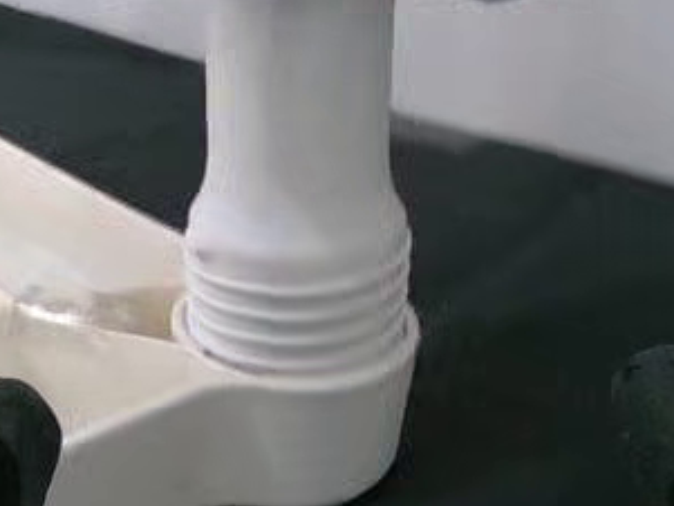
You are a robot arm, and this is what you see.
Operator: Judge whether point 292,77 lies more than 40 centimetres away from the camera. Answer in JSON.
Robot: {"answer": false}
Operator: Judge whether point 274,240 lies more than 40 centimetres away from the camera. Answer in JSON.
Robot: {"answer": false}
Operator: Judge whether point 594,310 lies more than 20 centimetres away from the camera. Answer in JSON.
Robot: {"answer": true}
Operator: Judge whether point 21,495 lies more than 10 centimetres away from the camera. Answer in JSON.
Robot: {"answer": false}
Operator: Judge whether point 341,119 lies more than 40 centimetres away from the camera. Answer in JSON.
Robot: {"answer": false}
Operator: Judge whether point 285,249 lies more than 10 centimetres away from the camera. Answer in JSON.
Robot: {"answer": true}
